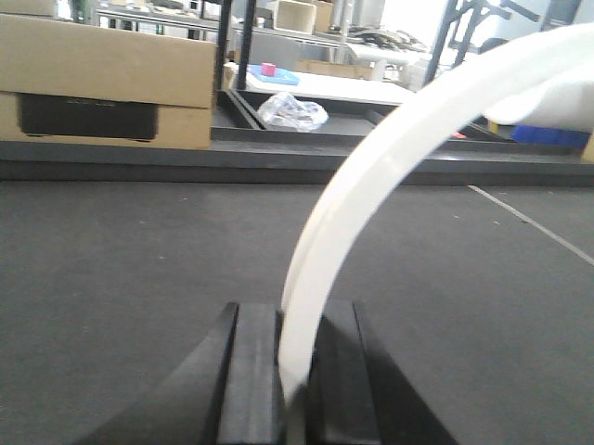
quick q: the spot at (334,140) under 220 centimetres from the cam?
yep
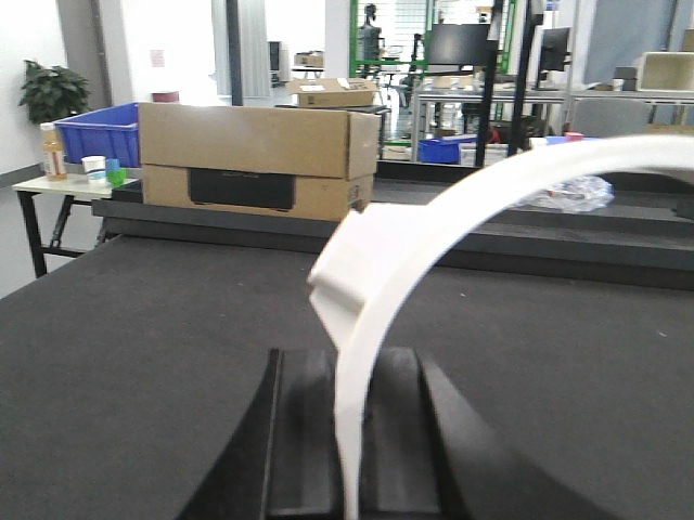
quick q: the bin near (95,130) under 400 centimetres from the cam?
yep
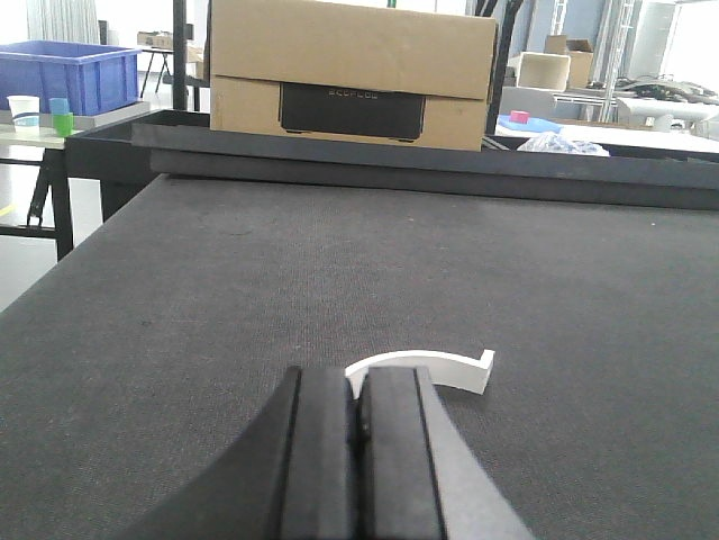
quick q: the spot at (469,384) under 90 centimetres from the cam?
yep
